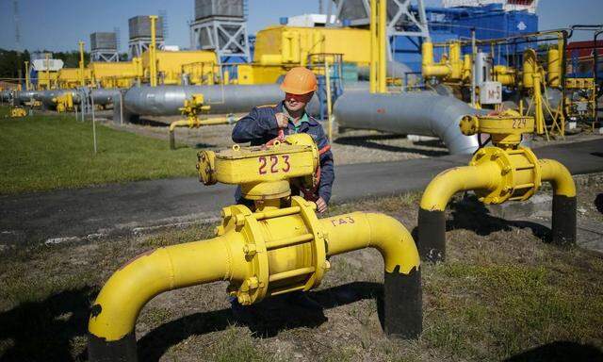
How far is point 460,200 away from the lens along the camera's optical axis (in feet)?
22.7

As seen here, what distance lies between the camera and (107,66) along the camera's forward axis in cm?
4816

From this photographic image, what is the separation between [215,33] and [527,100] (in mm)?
33412

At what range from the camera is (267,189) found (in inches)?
114

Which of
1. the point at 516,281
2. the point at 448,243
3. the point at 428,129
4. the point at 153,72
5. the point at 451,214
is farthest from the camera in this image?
the point at 153,72

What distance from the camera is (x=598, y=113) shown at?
60.8ft

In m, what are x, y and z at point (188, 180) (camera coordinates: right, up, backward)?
(-1.74, 0.01, -8.55)

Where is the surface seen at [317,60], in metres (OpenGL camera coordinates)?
(0.58, 4.24, -19.55)

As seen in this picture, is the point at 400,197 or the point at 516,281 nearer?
the point at 516,281

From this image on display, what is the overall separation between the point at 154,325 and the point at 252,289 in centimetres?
123

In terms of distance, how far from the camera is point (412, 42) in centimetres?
3209

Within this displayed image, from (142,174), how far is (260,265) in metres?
6.93

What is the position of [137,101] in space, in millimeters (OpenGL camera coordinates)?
(-5892, 2853, -19844)

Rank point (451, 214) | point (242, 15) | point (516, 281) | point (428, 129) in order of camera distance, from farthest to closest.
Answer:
1. point (242, 15)
2. point (428, 129)
3. point (451, 214)
4. point (516, 281)

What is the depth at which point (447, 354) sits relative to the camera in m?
3.34

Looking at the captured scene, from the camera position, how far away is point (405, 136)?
1584cm

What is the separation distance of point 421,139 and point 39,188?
9.51 metres

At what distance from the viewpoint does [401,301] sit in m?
3.41

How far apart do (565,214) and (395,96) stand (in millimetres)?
7343

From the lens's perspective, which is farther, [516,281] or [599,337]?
[516,281]

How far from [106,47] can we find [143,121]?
59622mm

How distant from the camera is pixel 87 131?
1897 centimetres
